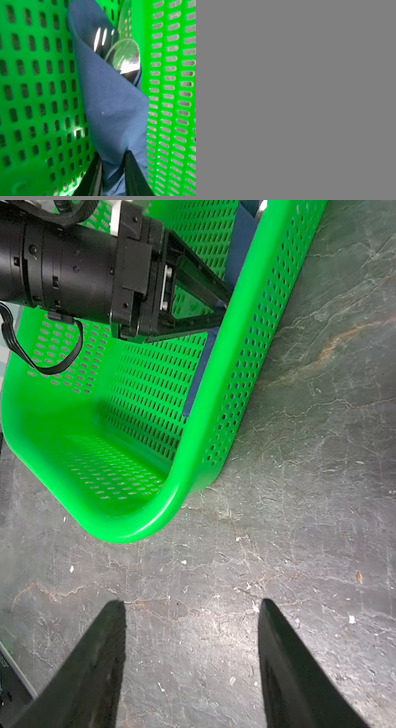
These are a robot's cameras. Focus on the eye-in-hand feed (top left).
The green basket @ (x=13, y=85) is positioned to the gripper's left.
